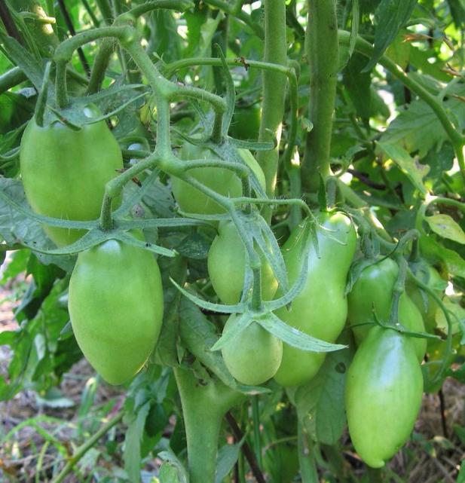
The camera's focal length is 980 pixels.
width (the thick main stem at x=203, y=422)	2.1 centimeters
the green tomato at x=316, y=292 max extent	9.2 centimeters
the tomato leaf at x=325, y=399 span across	2.9 centimeters
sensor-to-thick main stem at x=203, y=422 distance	55.8 centimeters
